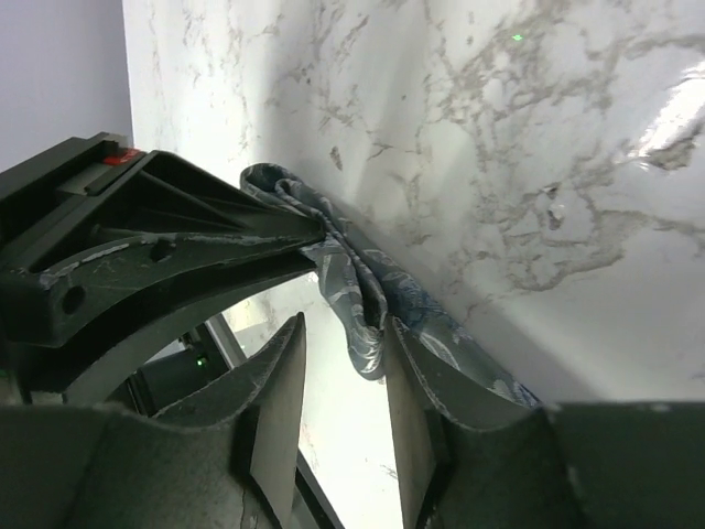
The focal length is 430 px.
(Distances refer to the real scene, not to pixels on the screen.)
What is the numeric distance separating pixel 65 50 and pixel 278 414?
51.1 centimetres

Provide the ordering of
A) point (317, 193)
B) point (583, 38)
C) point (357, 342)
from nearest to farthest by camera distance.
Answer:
1. point (583, 38)
2. point (357, 342)
3. point (317, 193)

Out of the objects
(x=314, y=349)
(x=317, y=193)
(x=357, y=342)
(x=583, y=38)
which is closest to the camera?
(x=583, y=38)

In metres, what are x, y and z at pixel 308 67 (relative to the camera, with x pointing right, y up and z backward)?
(-0.019, 0.089, -0.193)

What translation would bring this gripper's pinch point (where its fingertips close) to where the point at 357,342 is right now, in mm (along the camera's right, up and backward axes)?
(5, -10, -24)

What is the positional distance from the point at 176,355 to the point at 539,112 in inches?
15.08

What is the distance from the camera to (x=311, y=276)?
0.777ft

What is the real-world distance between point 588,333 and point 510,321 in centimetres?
2.5

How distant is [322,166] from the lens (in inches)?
8.04

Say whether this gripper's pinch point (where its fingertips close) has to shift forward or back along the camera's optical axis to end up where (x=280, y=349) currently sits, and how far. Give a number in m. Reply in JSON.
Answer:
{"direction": "back", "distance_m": 0.040}

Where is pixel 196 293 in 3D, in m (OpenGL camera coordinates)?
(-0.060, -0.011, -0.168)

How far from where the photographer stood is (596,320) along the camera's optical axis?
11.7 centimetres

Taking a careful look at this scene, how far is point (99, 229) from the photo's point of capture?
0.14m

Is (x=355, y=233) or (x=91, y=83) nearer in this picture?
(x=355, y=233)

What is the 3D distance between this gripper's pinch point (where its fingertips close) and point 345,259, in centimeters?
3.9

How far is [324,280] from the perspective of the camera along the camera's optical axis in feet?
0.62

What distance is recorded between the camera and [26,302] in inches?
4.21

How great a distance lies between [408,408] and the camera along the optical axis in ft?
0.29

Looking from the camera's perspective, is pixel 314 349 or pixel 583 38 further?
pixel 314 349

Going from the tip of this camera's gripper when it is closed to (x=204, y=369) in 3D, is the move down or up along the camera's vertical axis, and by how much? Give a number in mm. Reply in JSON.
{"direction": "down", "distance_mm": 77}

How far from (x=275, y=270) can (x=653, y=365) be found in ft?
0.46

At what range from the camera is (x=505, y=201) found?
131 millimetres

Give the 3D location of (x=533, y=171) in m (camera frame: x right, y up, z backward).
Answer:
(0.052, 0.027, -0.121)

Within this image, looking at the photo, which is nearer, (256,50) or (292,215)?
(292,215)

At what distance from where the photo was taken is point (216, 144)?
0.985 ft

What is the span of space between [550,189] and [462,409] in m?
0.07

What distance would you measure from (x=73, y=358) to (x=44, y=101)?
0.45 metres
